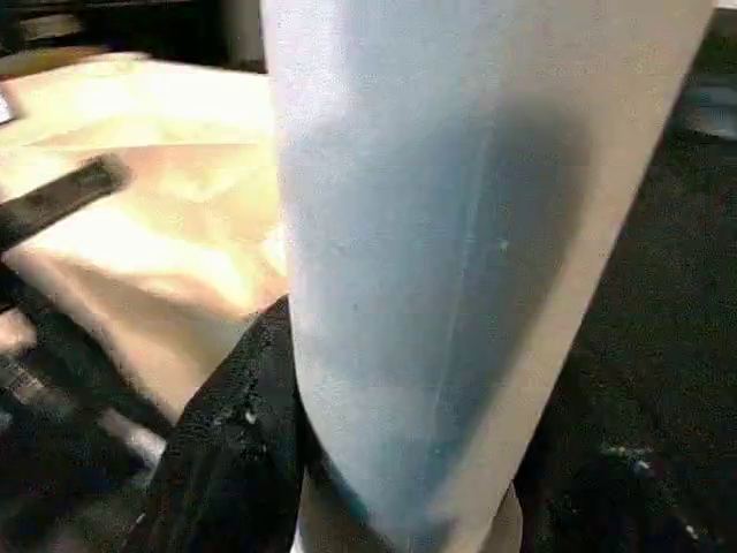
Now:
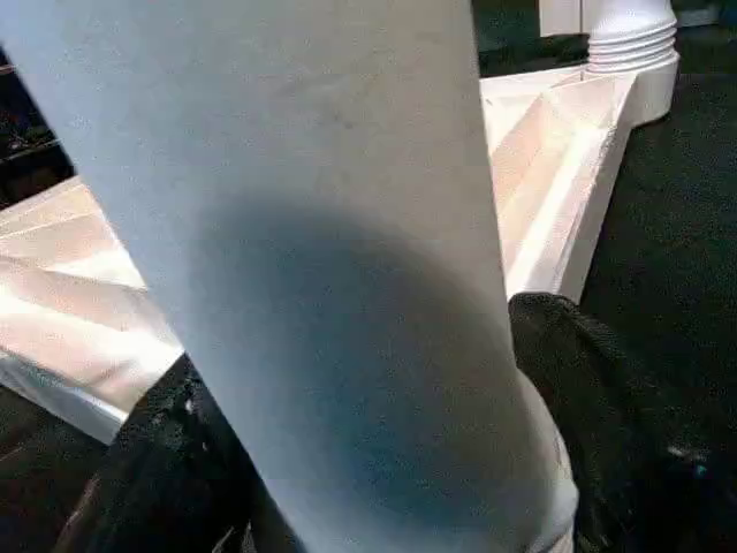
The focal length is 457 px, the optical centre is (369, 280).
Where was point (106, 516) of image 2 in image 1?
on the gripper
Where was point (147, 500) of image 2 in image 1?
on the gripper
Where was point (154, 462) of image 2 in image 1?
on the gripper
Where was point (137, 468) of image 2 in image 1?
on the gripper
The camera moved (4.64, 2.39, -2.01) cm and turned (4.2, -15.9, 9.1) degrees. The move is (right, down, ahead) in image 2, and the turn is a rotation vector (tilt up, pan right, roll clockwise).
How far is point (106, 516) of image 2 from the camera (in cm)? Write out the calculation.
In image 1: it moves with the camera, so can't triangulate
Depth by eye ≈ 6.0 cm
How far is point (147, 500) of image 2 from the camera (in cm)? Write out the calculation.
In image 1: it moves with the camera, so can't triangulate
Depth by eye ≈ 6.3 cm
